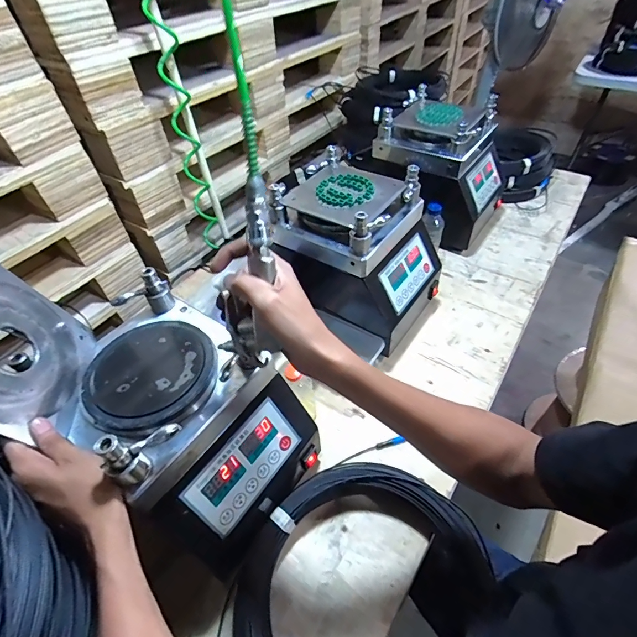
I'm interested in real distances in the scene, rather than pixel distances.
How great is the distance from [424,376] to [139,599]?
0.558 m

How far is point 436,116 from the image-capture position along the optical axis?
2.912 ft

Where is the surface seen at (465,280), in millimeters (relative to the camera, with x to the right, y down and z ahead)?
(352, -92, 899)

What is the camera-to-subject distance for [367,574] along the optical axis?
1.681ft

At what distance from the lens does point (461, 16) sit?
6.132 ft

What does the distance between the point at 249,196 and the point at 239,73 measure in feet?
0.313

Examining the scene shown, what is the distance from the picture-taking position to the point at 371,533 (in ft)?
1.790

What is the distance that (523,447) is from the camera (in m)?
0.367

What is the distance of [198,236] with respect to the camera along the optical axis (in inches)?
45.48

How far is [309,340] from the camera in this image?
33.0 cm

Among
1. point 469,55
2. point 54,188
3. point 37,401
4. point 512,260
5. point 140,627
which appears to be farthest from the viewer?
point 469,55

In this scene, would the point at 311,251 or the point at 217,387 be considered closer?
the point at 217,387

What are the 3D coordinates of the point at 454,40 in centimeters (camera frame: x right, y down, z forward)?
(72.7, -148.6, 199.8)

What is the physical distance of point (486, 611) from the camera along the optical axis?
17.48 inches

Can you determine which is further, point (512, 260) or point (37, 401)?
point (512, 260)

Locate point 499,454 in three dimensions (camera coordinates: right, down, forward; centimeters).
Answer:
(17.4, 13.1, 36.1)

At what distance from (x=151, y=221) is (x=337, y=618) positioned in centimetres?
88.7

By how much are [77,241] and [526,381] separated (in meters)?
1.623

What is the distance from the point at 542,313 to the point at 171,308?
1804mm

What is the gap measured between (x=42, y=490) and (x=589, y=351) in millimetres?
1100

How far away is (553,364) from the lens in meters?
1.568

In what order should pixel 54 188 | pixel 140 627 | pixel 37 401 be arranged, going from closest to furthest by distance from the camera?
pixel 140 627
pixel 37 401
pixel 54 188

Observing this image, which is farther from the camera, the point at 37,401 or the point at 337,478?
the point at 337,478
